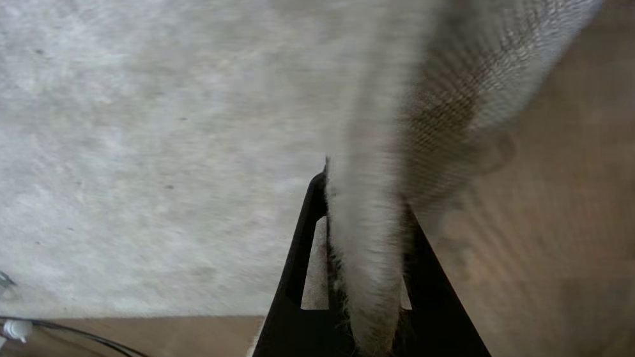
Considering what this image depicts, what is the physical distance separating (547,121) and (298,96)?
5.97 inches

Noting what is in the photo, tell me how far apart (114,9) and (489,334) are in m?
0.46

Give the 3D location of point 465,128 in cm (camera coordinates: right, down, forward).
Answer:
(8.6, -2.9, 24.5)

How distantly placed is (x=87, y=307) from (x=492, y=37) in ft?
2.50

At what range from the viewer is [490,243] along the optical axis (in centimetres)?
34.1

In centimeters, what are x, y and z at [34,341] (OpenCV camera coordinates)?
(-77.4, 44.7, 109.3)

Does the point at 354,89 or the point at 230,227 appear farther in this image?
the point at 230,227

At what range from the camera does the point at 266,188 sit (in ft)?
1.14

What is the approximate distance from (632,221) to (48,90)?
0.44 metres

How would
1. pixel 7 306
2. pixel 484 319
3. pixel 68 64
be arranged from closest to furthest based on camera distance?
pixel 68 64 → pixel 484 319 → pixel 7 306

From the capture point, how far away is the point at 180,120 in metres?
0.31

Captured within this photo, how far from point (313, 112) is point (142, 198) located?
0.22 meters

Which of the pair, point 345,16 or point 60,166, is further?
point 60,166

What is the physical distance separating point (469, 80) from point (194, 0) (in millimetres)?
158

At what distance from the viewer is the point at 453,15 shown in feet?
0.65

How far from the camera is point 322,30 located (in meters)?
0.23

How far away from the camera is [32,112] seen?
0.35 meters

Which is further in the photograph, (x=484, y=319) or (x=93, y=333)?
(x=93, y=333)

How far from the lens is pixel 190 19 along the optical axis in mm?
248

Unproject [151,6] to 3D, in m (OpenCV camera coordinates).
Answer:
(-0.098, -0.101, 0.248)

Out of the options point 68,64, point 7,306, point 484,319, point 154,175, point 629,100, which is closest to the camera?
point 629,100

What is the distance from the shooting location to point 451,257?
0.37m

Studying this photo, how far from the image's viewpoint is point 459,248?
0.36 meters
